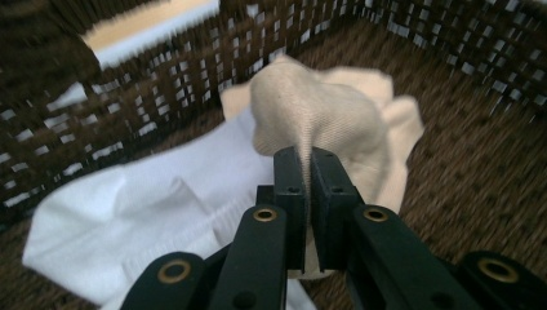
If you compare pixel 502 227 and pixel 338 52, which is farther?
pixel 338 52

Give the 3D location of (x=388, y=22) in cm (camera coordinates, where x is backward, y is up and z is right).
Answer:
(-24.8, 11.8, 10.3)

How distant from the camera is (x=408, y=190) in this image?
0.176m

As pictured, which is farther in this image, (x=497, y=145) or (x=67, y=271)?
(x=497, y=145)

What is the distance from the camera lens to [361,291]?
0.231 feet

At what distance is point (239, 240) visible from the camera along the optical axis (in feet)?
0.205

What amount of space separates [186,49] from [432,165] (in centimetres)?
17.3

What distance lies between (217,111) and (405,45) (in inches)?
6.75

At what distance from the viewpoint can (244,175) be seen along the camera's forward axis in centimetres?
16.5

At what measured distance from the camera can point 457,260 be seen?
15.4 cm

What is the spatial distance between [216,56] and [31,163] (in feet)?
0.394

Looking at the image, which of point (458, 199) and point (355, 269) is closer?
point (355, 269)

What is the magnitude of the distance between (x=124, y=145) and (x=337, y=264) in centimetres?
16.2

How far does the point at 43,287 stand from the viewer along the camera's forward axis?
0.478 feet

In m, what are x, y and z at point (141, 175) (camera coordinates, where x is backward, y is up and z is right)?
(-0.169, -0.012, -0.080)

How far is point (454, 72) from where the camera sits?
225 mm

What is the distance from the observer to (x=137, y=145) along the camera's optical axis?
0.189m

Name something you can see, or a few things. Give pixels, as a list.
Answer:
- white cloth (142, 199)
- beige cloth (310, 110)
